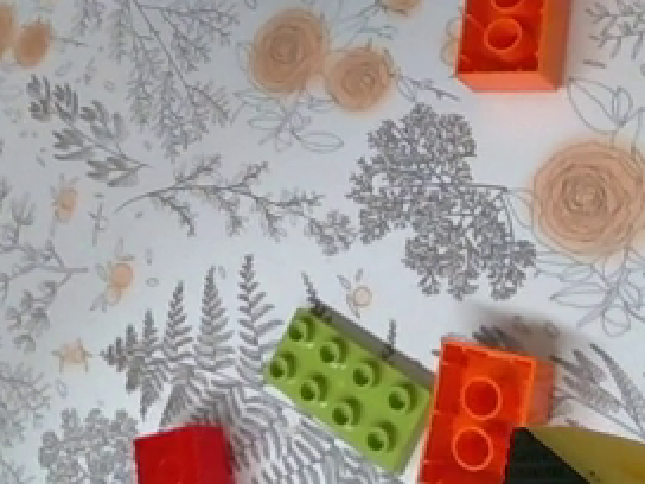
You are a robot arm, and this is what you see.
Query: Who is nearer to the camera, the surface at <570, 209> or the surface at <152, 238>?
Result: the surface at <570, 209>
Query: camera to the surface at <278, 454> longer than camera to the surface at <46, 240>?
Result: no
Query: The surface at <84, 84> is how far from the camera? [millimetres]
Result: approx. 471 millimetres
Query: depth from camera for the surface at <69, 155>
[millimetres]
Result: approx. 466 millimetres
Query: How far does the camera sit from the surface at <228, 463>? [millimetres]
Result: approx. 379 millimetres
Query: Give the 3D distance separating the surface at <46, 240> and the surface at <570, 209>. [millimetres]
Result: approx. 258 millimetres
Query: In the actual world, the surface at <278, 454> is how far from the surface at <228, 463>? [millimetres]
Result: approx. 22 millimetres
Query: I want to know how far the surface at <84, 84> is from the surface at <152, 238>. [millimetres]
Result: approx. 104 millimetres
